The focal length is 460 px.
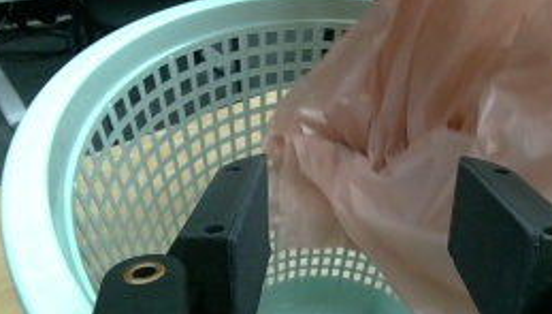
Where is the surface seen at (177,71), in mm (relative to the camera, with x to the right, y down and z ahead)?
(-48, -42, 239)

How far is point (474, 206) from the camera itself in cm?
9.2

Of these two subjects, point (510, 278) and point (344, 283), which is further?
point (344, 283)

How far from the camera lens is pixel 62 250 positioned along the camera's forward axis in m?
0.127

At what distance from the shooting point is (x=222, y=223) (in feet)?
0.264

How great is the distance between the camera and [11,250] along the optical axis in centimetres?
12.2

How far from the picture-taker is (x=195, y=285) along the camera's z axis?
78 mm

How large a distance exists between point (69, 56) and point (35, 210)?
77.67 inches

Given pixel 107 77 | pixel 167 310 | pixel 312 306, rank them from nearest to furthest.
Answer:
pixel 167 310, pixel 107 77, pixel 312 306

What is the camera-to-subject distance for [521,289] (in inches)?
2.86

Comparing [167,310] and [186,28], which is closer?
[167,310]

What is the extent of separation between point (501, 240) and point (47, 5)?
2.285 meters

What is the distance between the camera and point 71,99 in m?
0.174

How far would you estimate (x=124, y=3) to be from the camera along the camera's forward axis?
128.9cm

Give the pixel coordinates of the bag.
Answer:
(348, 157)

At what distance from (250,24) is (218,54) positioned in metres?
0.024

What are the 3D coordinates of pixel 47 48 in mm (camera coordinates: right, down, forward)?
(-902, -430, 1952)

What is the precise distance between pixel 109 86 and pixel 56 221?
0.078 metres
